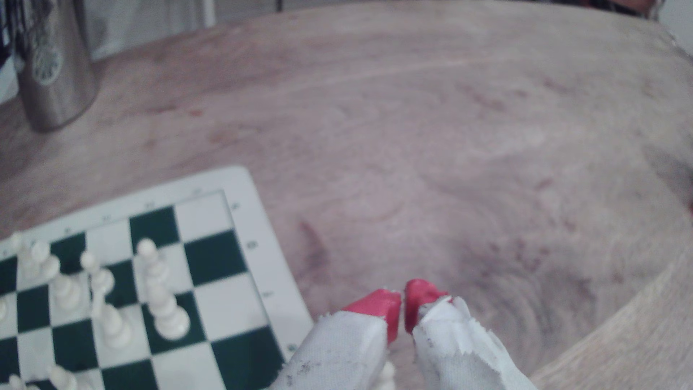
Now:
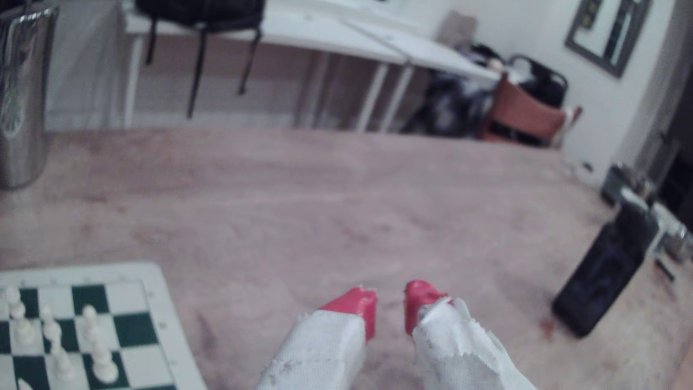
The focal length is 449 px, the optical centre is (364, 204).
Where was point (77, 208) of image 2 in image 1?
[138, 125]
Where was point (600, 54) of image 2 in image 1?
out of view
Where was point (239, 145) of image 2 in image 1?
[335, 22]
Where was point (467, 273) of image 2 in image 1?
[615, 144]
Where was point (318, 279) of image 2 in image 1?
[453, 158]
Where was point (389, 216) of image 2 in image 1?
[522, 81]
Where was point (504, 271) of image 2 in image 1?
[649, 143]
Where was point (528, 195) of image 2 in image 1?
[650, 64]
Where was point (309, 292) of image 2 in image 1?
[444, 175]
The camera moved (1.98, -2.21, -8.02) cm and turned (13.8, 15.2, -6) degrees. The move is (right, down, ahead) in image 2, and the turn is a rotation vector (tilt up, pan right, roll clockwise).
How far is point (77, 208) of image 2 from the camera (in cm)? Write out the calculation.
Match in image 1: (138, 125)
Lens distortion: too large to triangulate
Depth by eye ≈ 35.2 cm
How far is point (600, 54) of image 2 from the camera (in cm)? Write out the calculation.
Match in image 1: out of view, so can't triangulate
Depth by eye ≈ 207.4 cm
